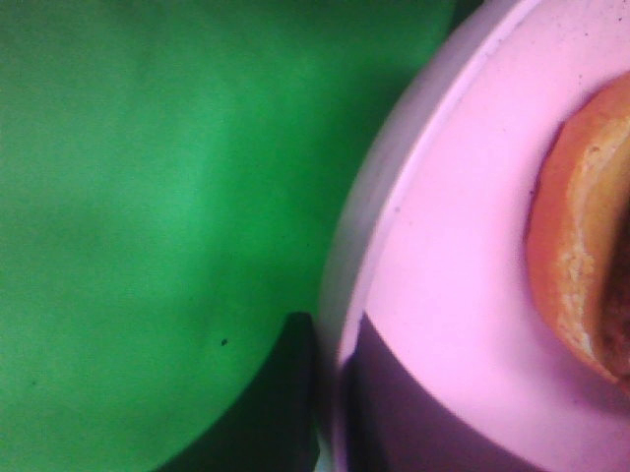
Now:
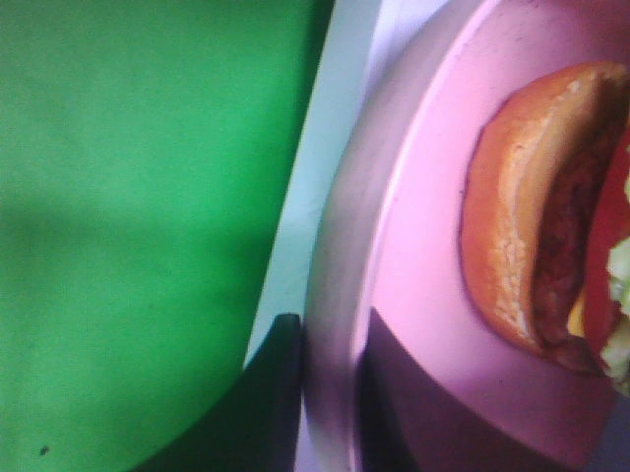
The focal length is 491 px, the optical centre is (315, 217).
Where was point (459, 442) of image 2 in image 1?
on the gripper
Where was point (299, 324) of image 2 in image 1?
on the gripper
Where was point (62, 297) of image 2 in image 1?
[261, 217]
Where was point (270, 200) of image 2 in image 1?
hidden
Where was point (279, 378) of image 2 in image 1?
on the gripper
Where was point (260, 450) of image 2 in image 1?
on the gripper
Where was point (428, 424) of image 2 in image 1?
on the gripper
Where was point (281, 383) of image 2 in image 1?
on the gripper
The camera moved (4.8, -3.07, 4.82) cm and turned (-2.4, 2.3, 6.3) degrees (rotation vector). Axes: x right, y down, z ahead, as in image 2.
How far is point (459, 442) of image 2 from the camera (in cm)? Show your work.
Same point in image 1: it moves with the camera, so can't triangulate
Depth ≈ 6.8 cm
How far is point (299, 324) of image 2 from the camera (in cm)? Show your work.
Same point in image 1: it moves with the camera, so can't triangulate
Depth ≈ 10.7 cm
